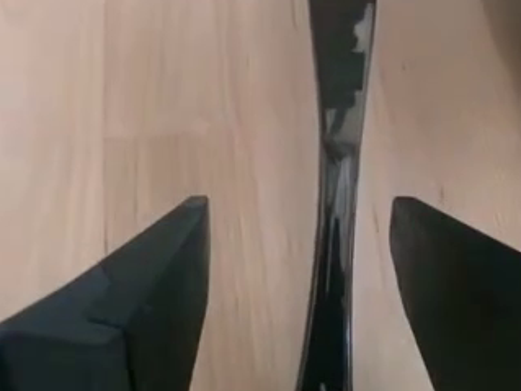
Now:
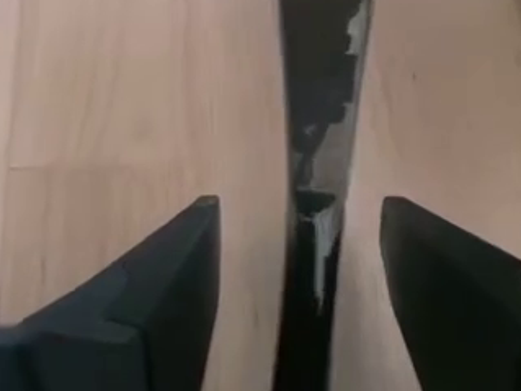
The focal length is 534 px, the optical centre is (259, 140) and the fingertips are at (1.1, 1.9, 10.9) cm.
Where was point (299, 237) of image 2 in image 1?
[328, 179]
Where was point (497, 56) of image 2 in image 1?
[470, 56]
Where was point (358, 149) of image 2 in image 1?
[366, 126]
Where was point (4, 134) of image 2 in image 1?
[99, 115]
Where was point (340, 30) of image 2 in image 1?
[349, 32]
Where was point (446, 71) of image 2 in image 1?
[431, 65]
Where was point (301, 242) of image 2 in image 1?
[329, 184]
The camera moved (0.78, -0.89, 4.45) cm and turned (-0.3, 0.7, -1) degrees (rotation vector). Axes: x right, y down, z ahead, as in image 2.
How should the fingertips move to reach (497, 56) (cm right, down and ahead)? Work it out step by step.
Match in image 1: (470, 56)
Lens distortion: small
Without the rotation = (470, 56) rotated by (0.3, -0.7, 1) degrees = (464, 57)
Disparity in x = 464 - 497 = -33 px
Pixels from centre = 464 - 259 = 205 px
Depth = (focal length × move right - pixels from centre × move ahead) / disparity = (534 × 0.78 - 205 × 4.45) / (-33) = (416.52 - 912.25) / (-33) = -495.73 / (-33) = 15.0 cm
Right of the camera = (x - centre x) × depth / focal length = (497 - 259) × 15.0 / 534 = 6.7 cm
Down from the camera = (y - centre y) × depth / focal length = (56 - 140) × 15.0 / 534 = -2.4 cm
Offset = (right, down, depth) - fingertips = (6.7, -2.4, 15.0) - (1.1, 1.9, 10.9) = (5.6, -4.3, 4.1) cm
If I closed now, would that point be between the fingertips? no
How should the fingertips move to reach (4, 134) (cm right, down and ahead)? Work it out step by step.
Match in image 1: (99, 115)
Lens distortion: small
Without the rotation = (99, 115) rotated by (0.3, -0.7, 1) degrees = (92, 109)
Disparity in x = 92 - 4 = 88 px
Pixels from centre = 92 - 259 = -167 px
Depth = (focal length × move right - pixels from centre × move ahead) / disparity = (534 × 0.78 - (-167) × 4.45) / 88 = (416.52 - (-743.15)) / 88 = 1159.67 / 88 = 13.2 cm
Right of the camera = (x - centre x) × depth / focal length = (4 - 259) × 13.2 / 534 = -6.3 cm
Down from the camera = (y - centre y) × depth / focal length = (134 - 140) × 13.2 / 534 = -0.1 cm
Offset = (right, down, depth) - fingertips = (-6.3, -0.1, 13.2) - (1.1, 1.9, 10.9) = (-7.4, -2.0, 2.3) cm
If I closed now, would that point be between the fingertips? no
